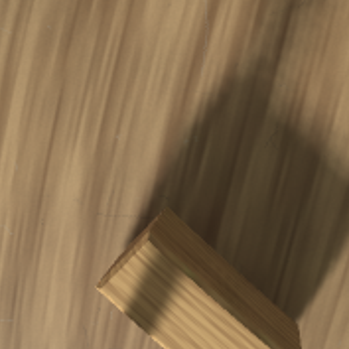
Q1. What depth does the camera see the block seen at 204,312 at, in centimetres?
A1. 15.8 centimetres

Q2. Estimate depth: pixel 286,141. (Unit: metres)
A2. 0.179 metres

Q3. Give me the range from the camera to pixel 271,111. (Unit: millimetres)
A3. 178 millimetres

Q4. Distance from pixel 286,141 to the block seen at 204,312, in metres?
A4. 0.057 metres

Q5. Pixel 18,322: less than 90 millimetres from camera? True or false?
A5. False

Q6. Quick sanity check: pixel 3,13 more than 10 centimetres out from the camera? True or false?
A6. True

